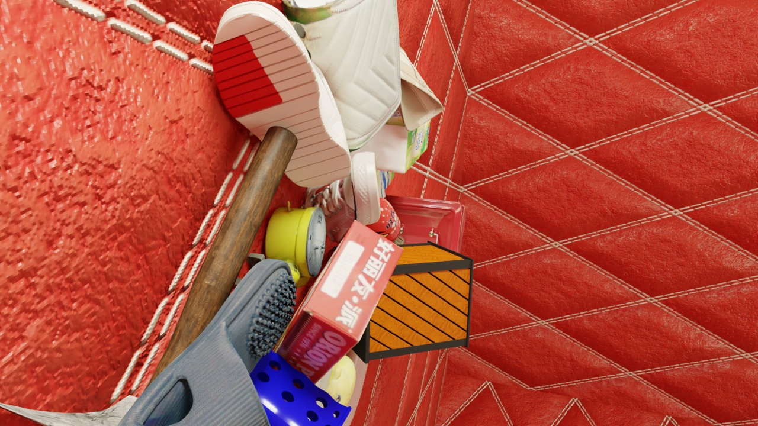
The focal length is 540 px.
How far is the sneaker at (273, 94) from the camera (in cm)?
55.0
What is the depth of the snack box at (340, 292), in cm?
59.4
